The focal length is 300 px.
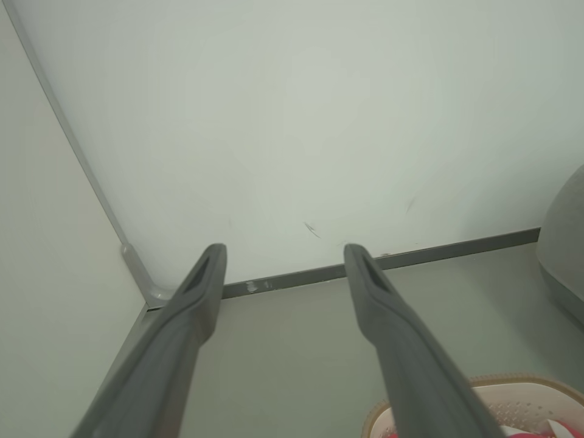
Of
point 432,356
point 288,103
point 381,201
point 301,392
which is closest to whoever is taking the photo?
point 432,356

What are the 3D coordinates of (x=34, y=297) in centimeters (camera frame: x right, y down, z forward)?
(-44.0, 13.4, 48.2)

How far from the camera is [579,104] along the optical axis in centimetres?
63.9

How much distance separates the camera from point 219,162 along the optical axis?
0.684m

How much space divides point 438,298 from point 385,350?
712mm

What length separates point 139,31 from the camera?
0.575 meters

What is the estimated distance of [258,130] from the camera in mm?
658

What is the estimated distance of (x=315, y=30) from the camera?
58.0cm

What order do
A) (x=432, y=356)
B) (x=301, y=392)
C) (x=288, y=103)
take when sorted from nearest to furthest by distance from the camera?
(x=432, y=356)
(x=301, y=392)
(x=288, y=103)

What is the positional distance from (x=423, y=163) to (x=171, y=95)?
58.1cm

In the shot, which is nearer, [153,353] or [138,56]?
[153,353]

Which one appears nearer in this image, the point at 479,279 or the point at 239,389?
the point at 239,389

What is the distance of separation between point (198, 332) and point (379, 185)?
0.690 meters

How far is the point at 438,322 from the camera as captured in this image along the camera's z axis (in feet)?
2.072

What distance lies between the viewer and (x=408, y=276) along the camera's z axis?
777 millimetres

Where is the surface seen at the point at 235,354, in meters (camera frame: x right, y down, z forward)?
(-0.129, 0.309, 0.656)

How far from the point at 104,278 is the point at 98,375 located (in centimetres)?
20.3

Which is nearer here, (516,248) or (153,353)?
(153,353)

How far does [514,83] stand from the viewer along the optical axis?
0.620 metres

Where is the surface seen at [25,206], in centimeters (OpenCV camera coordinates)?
(-46.7, -2.2, 50.0)

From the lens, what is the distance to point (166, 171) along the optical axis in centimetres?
68.8

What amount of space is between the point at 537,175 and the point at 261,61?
2.327 ft

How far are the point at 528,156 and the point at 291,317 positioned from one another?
694mm
